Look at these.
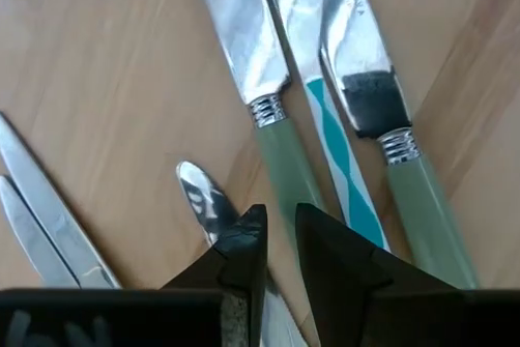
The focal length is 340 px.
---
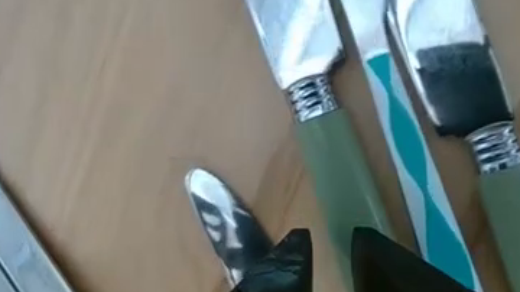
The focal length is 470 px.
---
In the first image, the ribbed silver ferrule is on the right.
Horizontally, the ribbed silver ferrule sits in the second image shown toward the right.
